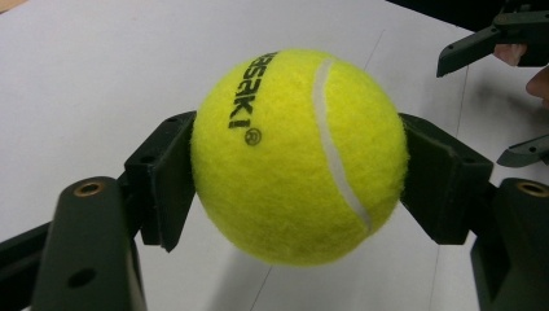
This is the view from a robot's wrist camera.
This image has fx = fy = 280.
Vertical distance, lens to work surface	169 mm
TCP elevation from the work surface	72 mm
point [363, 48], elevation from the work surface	0 mm
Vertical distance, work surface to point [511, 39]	67 mm
